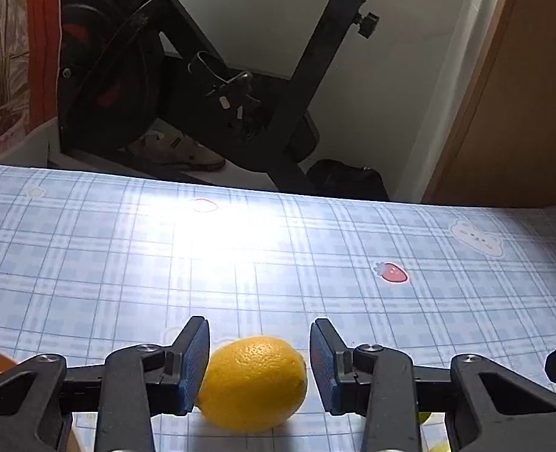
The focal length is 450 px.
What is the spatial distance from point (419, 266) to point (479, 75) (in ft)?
0.834

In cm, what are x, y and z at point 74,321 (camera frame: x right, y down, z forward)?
(-12.4, 5.9, 25.3)

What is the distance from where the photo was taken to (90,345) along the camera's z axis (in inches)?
9.52

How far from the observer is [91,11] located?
806mm

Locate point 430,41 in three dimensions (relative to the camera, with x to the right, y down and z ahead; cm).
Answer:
(32.9, -39.2, 87.0)

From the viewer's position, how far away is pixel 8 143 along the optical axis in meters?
0.756

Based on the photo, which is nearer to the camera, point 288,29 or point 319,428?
point 319,428

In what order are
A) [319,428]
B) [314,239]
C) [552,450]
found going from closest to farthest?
1. [552,450]
2. [319,428]
3. [314,239]

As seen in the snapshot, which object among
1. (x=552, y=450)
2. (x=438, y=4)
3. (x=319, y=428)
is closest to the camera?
(x=552, y=450)

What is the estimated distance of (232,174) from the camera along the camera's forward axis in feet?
3.429

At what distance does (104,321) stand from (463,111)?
45.2 centimetres

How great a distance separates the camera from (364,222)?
382mm

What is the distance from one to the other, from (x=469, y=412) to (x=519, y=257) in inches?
14.39

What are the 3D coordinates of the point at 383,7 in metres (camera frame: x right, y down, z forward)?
(0.224, -0.457, 0.852)

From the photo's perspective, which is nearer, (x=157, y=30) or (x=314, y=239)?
(x=314, y=239)

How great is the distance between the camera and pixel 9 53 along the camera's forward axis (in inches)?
26.40

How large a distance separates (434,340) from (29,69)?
0.829m

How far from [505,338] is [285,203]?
212 millimetres

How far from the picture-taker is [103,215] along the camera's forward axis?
33.2 centimetres

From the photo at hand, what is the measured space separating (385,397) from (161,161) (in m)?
1.050

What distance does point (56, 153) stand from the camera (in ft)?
3.080

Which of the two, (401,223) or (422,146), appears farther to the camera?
(422,146)

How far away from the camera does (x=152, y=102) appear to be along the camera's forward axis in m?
0.906
